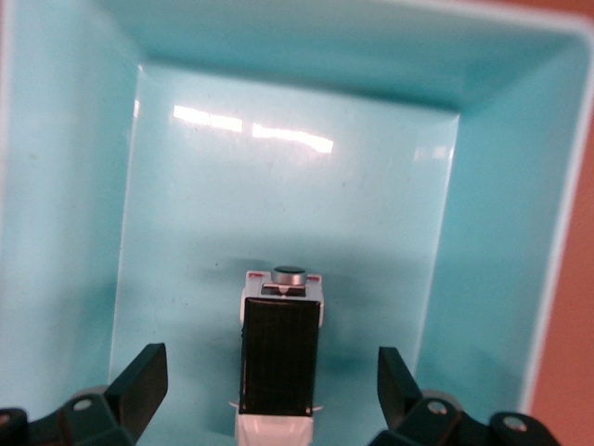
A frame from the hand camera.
camera-to-bin floor @ [279, 195] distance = 24.6 centimeters.
camera-to-jeep @ [279, 357] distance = 20.1 centimeters.
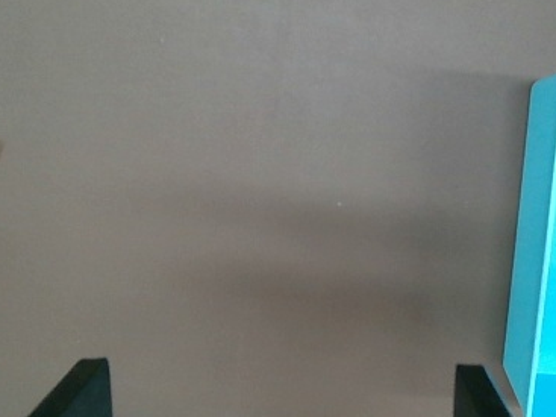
camera-to-bin @ [520, 255] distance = 55.3 centimeters.
camera-to-spot at pixel [493, 49] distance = 54.3 centimeters.
